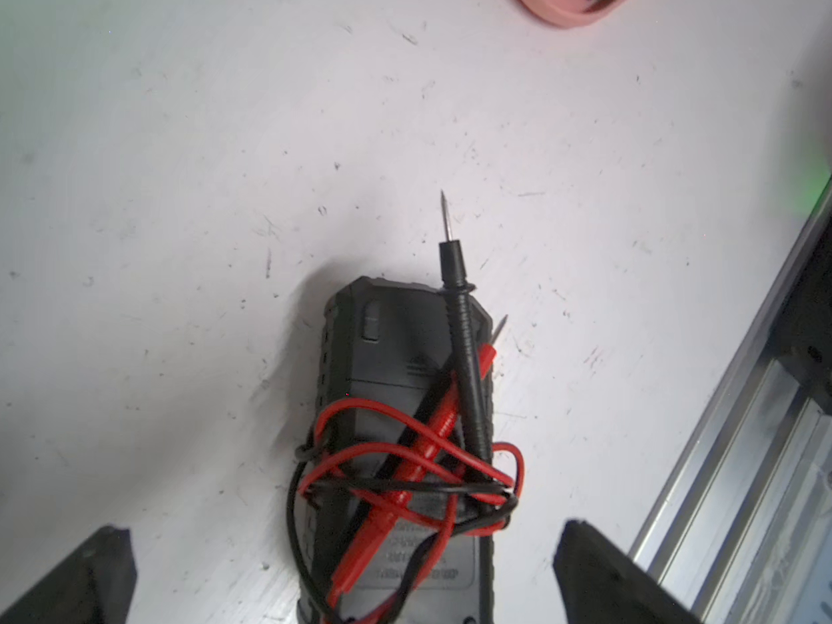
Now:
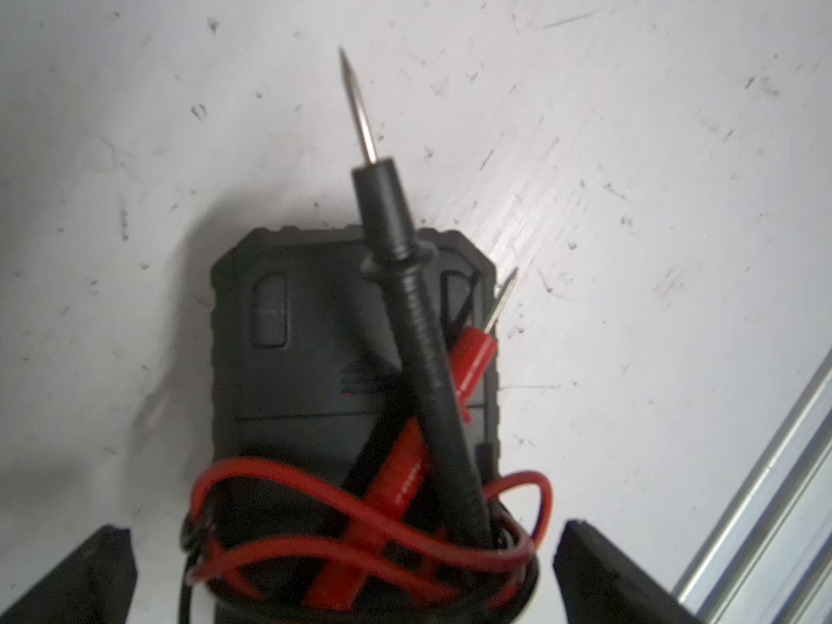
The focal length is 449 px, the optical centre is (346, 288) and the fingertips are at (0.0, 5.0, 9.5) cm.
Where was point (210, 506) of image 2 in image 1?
[327, 430]
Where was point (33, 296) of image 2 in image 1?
[205, 303]
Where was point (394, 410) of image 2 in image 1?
[436, 388]
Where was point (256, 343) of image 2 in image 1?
[363, 336]
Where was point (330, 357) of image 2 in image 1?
[401, 352]
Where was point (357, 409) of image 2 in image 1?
[414, 385]
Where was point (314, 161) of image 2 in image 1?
[384, 249]
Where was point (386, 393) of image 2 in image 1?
[432, 378]
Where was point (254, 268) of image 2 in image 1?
[364, 295]
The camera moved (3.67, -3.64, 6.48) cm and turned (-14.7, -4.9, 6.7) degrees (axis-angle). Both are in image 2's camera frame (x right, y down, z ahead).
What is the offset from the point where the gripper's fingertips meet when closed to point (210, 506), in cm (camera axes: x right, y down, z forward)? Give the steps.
Same point in image 1: (327, 430)
Lens distortion: small
With the camera's turn undone = (327, 430) rotated by (14.7, 4.9, -6.7) degrees = (375, 310)
Parallax in y = 310 - 506 = -196 px
Pixels from centre = 310 - 288 = 22 px
Depth = (focal length * move down - pixels from centre * move ahead) / parallax = (449 * (-3.64) - 22 * 6.48) / (-196) = (-1634.36 - 142.56) / (-196) = -1776.92 / (-196) = 9.1 cm
Right of the camera ~ -2.7 cm
Down from the camera ~ 4.1 cm
Offset = (right, down, depth) - fingertips = (-2.7, 4.1, 9.1) - (0.0, 5.0, 9.5) = (-2.7, -0.9, -0.4) cm
If I closed now, would that point be between the fingertips? maybe
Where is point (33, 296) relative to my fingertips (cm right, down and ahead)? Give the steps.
Same point in image 1: (205, 303)
Lens distortion: small
With the camera's turn undone = (205, 303) rotated by (14.7, 4.9, -6.7) degrees = (240, 202)
Parallax in x = 240 - 33 = 207 px
Pixels from centre = 240 - 346 = -106 px
Depth = (focal length * move right - pixels from centre * move ahead) / parallax = (449 * 3.67 - (-106) * 6.48) / 207 = (1647.83 - (-686.88)) / 207 = 2334.71 / 207 = 11.3 cm
Right of the camera = (x - centre x) * depth / focal length = (33 - 346) * 11.3 / 449 = -7.9 cm
Down from the camera = (y - centre y) * depth / focal length = (296 - 288) * 11.3 / 449 = 0.2 cm
Offset = (right, down, depth) - fingertips = (-7.9, 0.2, 11.3) - (0.0, 5.0, 9.5) = (-7.9, -4.8, 1.8) cm
If I closed now, would that point be between the fingertips? no
